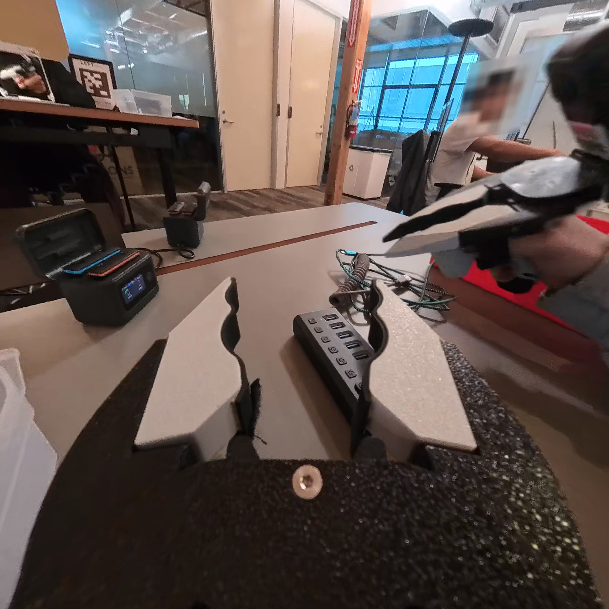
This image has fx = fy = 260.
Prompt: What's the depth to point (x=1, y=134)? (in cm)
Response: 96.5 centimetres

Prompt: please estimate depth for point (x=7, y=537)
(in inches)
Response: 3.0 inches

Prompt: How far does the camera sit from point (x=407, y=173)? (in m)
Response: 1.909 metres

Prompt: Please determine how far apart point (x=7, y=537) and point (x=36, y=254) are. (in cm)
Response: 21.8 centimetres

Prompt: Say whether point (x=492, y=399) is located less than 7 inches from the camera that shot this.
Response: yes

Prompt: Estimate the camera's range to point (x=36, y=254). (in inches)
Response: 8.3 inches

